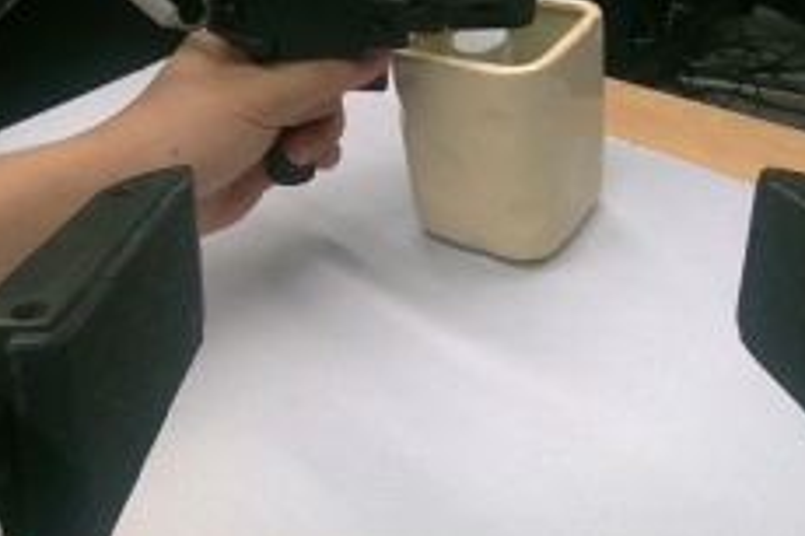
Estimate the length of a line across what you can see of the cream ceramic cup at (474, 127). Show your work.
True size ≈ 9.5 cm
Edges: (404, 127), (603, 127)
Size in pixels = 603 - 404 = 199 px
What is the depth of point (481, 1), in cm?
31.8
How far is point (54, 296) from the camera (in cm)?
7.0
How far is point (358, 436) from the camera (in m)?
0.30
